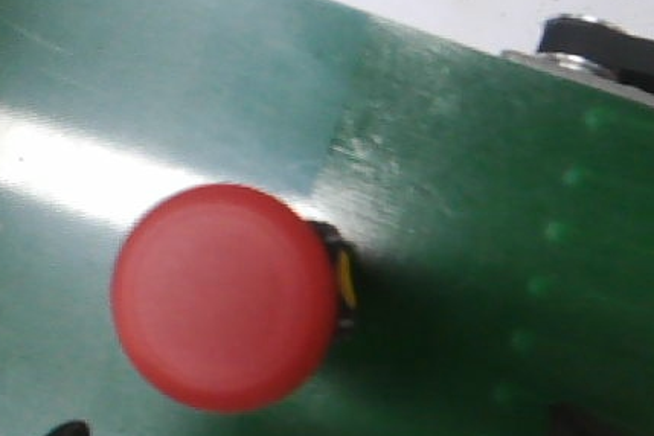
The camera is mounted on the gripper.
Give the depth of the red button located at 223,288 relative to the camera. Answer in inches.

4.4in

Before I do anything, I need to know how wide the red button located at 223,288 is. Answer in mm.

34mm

